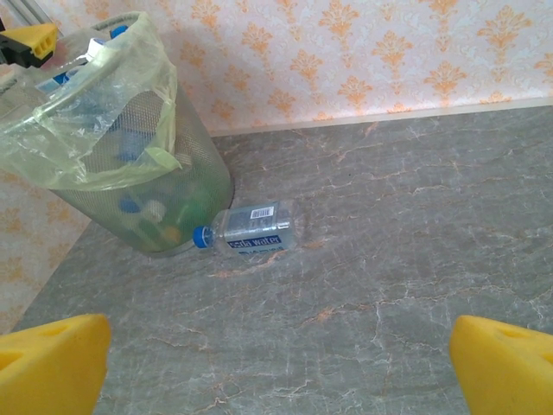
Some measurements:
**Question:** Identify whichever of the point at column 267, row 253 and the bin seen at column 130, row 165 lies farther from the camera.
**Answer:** Farther: the point at column 267, row 253

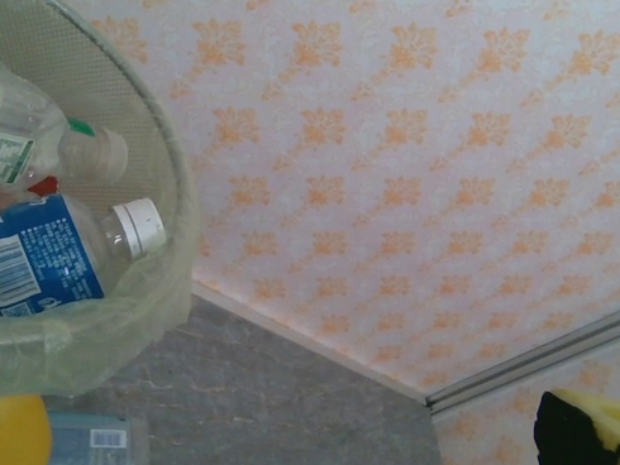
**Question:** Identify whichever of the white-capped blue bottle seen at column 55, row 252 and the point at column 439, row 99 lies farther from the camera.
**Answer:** Farther: the point at column 439, row 99

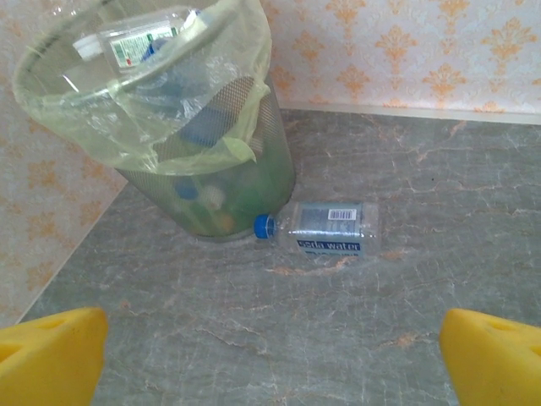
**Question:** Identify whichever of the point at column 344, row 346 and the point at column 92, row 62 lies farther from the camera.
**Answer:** Farther: the point at column 92, row 62

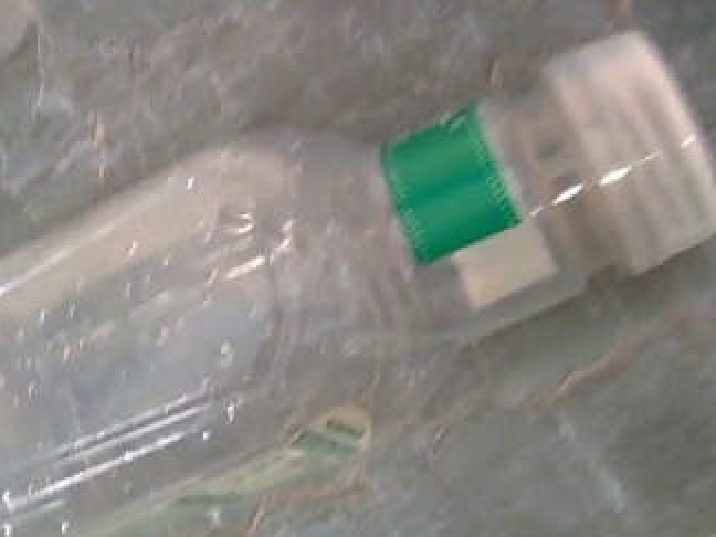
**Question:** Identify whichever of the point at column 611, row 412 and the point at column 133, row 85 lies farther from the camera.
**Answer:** Farther: the point at column 133, row 85

